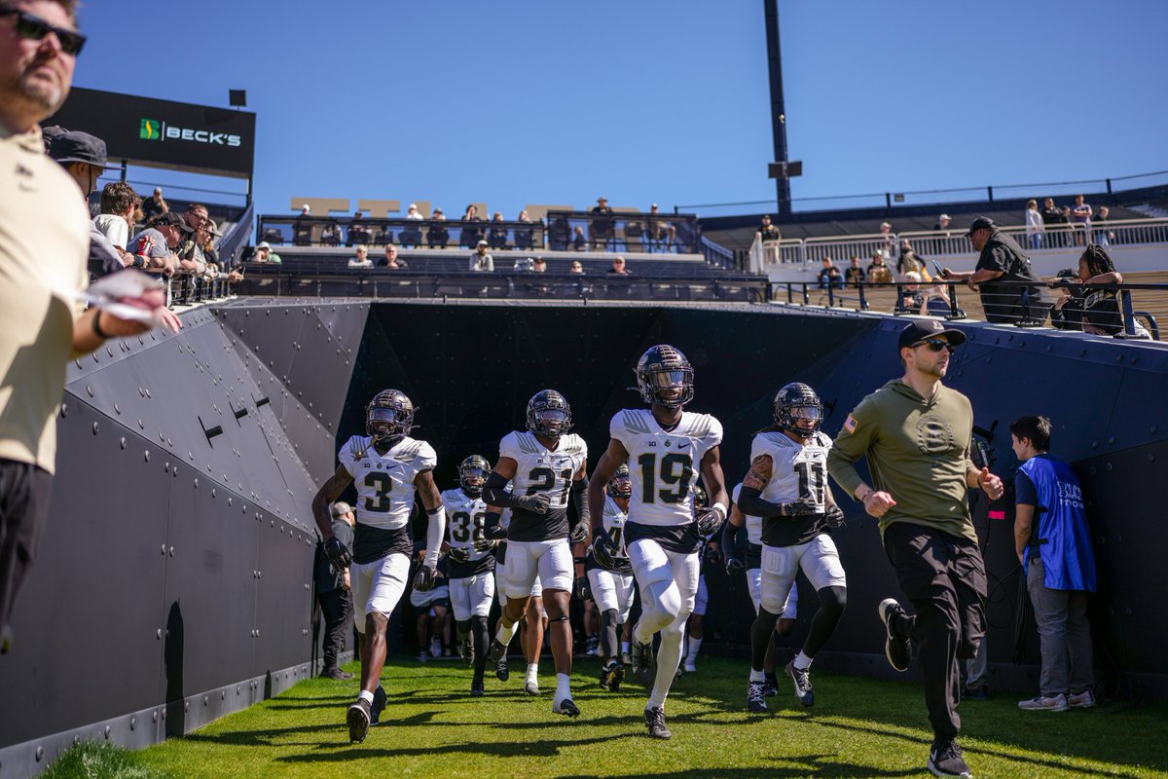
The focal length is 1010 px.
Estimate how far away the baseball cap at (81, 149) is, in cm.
509.0
